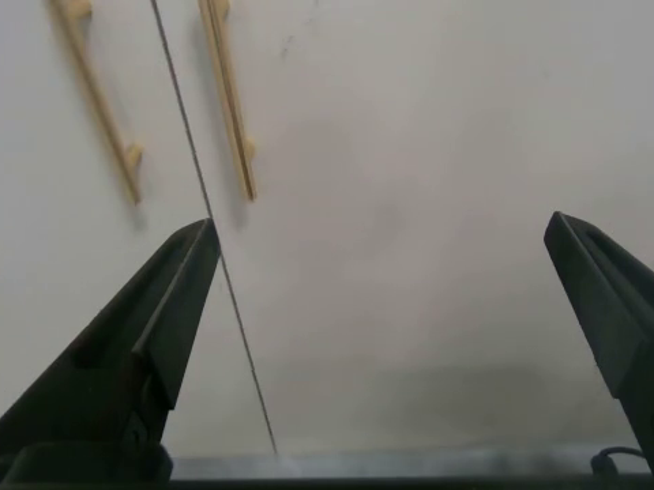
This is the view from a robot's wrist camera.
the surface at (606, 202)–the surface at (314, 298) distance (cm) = 26
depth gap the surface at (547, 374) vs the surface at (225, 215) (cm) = 15
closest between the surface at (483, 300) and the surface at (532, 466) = surface at (483, 300)
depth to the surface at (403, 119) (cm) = 29
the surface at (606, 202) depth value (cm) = 34
